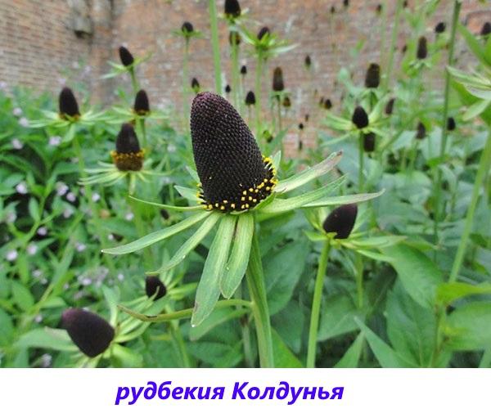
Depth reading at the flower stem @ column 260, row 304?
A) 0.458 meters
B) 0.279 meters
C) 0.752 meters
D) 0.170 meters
B) 0.279 meters
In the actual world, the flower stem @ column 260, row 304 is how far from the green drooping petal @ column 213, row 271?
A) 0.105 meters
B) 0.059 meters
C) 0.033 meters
C) 0.033 meters
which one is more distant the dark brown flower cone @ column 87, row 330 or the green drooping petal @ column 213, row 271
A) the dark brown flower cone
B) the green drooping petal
A) the dark brown flower cone
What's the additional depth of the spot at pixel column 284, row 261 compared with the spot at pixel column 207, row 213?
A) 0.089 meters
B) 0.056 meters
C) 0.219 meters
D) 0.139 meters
D) 0.139 meters
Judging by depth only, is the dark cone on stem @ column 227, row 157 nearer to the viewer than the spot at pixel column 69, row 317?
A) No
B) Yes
B) Yes
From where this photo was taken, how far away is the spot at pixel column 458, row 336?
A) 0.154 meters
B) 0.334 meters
B) 0.334 meters
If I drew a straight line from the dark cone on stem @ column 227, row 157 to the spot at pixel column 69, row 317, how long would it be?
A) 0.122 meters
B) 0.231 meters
A) 0.122 meters
